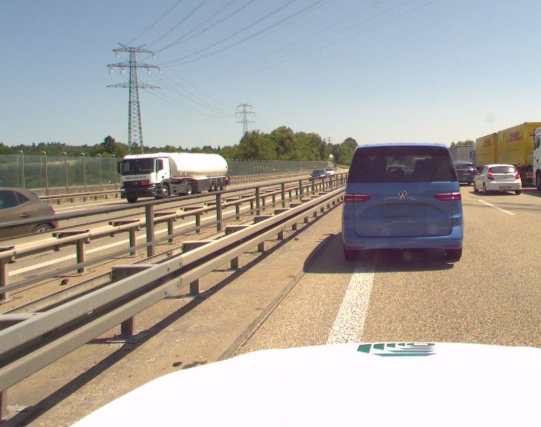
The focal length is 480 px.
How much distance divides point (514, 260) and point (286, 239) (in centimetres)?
438

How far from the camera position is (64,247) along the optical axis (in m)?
7.93

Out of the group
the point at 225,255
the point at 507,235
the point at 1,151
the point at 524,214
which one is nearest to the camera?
the point at 225,255

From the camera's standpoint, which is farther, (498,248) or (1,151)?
(1,151)

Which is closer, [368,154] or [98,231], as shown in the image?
[368,154]

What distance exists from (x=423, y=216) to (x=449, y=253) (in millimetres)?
887

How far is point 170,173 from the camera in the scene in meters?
35.1

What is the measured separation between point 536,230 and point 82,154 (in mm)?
37290

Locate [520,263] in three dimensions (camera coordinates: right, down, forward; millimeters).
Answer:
(3675, 778, 6514)

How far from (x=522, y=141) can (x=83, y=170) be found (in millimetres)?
32332

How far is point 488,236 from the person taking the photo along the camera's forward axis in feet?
29.9

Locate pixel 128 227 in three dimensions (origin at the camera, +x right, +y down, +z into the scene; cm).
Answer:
(-214, 18, 856)

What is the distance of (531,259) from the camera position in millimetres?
6873

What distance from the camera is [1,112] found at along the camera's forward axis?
49.9ft

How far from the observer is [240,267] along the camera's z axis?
721 cm

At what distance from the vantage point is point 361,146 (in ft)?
23.1

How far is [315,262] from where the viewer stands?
7.57m

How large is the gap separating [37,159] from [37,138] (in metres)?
0.62

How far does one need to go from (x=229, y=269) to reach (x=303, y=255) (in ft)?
4.66

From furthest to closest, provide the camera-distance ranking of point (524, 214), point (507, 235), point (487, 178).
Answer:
point (487, 178), point (524, 214), point (507, 235)

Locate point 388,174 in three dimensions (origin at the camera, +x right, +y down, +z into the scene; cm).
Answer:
(177, -55, 690)

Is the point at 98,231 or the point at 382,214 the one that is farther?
the point at 98,231

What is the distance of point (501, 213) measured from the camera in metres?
13.2
